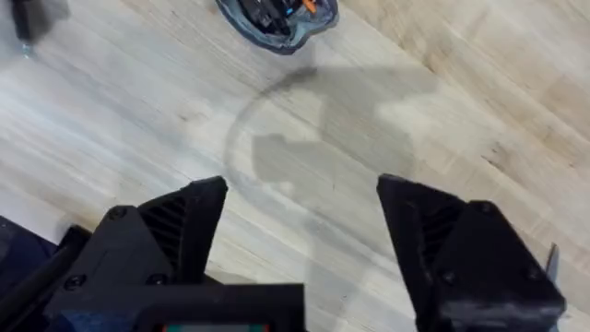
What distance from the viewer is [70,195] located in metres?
0.43

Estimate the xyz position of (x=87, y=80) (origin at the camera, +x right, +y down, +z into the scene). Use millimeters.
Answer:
(-247, -94, 391)

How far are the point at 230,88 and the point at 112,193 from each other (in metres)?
0.20

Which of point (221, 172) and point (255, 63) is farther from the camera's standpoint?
point (221, 172)

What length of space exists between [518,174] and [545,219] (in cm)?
7.8

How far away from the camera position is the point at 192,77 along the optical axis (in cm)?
39.3

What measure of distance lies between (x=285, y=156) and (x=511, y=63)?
0.29 m

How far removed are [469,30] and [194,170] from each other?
1.200ft

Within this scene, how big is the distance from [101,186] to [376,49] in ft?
1.23

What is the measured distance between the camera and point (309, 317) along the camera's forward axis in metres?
0.48

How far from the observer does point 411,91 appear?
15.81 inches

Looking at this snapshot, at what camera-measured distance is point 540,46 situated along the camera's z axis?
0.39 meters

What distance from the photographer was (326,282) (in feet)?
1.52

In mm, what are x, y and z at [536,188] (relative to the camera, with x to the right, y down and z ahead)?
(306, 35, 435)

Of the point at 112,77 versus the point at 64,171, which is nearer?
the point at 112,77

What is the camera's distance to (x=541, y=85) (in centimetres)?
40.3

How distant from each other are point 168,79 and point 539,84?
1.445ft

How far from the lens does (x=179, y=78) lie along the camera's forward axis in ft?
1.29

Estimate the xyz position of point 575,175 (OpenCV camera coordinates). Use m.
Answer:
(0.355, 0.018, 0.432)

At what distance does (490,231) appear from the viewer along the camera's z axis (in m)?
0.12

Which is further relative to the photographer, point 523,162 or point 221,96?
point 523,162
